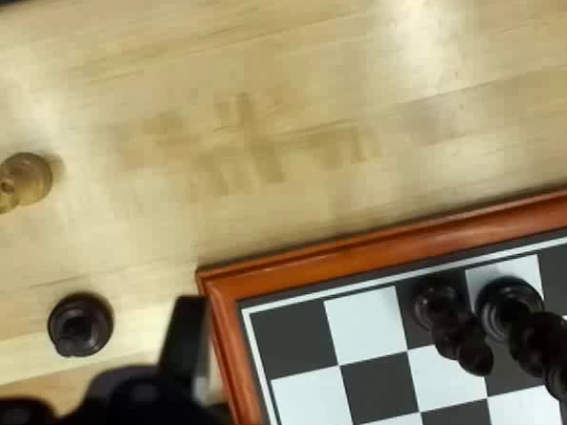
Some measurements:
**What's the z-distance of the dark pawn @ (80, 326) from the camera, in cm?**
39.8 centimeters

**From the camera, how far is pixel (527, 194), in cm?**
39.9 centimeters

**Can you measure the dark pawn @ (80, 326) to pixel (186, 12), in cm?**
18.4 centimeters

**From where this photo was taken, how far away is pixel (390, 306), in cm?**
39.4 centimeters

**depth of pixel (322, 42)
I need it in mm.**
381 millimeters

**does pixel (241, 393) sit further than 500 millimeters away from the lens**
no

